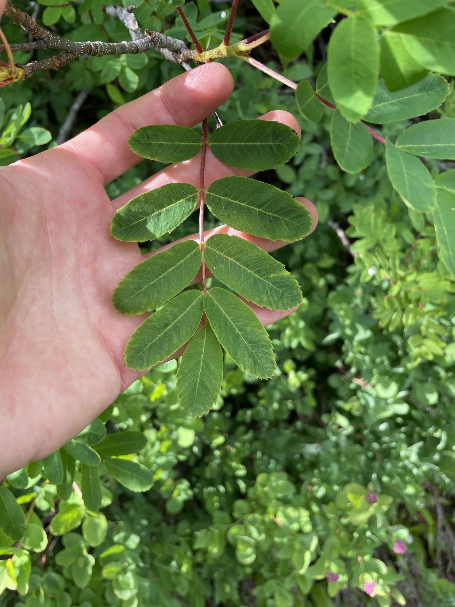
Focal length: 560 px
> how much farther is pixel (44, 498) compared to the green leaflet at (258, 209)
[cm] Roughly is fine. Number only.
5
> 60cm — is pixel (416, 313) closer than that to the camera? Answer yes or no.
Yes
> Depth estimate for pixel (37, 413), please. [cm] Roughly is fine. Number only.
23
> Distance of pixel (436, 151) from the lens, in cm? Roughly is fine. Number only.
21
